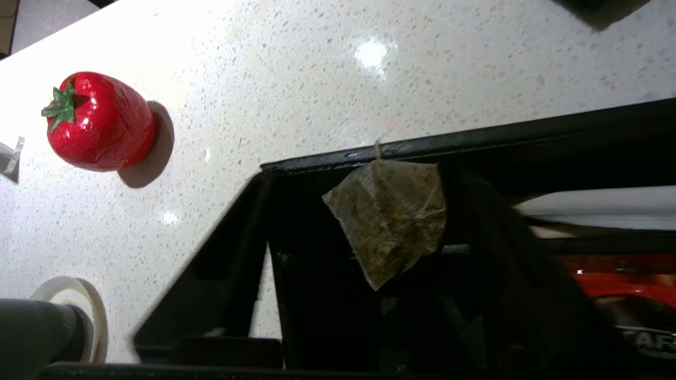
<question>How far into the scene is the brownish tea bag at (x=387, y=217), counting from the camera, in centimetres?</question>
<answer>11 centimetres</answer>
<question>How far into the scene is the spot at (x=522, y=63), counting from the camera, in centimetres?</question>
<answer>20 centimetres</answer>
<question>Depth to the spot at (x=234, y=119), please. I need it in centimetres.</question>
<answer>27 centimetres</answer>
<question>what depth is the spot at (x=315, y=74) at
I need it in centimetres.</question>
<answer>24 centimetres</answer>
